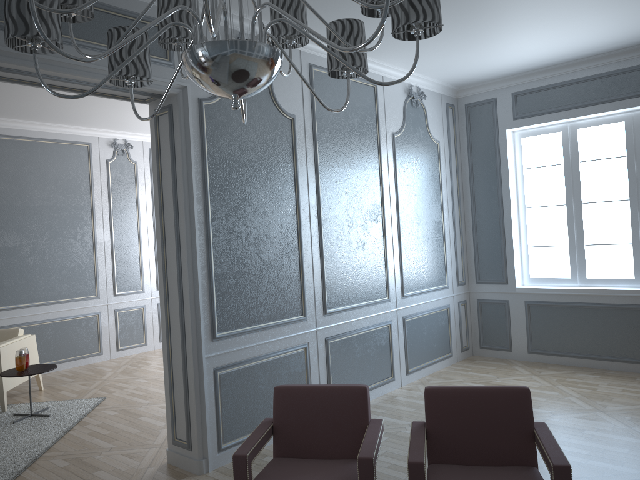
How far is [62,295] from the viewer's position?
20.4 ft

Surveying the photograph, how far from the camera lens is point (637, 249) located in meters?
4.83

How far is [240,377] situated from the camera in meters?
3.41

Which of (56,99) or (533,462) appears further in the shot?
(56,99)

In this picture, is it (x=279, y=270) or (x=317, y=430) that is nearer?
(x=317, y=430)

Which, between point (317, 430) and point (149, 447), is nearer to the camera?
point (317, 430)

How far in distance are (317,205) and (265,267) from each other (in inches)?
26.5

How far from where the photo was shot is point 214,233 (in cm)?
332

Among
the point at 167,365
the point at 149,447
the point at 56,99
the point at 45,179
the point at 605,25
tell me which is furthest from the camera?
the point at 45,179

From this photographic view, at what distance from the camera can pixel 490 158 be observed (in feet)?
18.1

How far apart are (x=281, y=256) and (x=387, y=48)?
186 centimetres

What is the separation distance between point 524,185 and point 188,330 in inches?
147

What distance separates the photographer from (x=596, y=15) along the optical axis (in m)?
3.87

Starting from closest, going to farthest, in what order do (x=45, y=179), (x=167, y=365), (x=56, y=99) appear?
(x=167, y=365) → (x=56, y=99) → (x=45, y=179)

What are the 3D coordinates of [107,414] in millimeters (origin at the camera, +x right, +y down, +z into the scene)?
(-1704, 1472, 4438)

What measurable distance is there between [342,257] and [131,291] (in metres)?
3.67

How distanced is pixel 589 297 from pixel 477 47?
2.42 m

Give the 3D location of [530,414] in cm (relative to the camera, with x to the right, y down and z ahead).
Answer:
(88, 77, 233)

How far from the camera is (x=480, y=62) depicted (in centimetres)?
482

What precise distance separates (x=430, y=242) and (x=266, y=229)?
209 cm

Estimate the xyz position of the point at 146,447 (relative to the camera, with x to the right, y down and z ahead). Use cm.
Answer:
(-114, 143, 364)

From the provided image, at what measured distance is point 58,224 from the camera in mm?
6221

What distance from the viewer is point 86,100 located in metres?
5.28
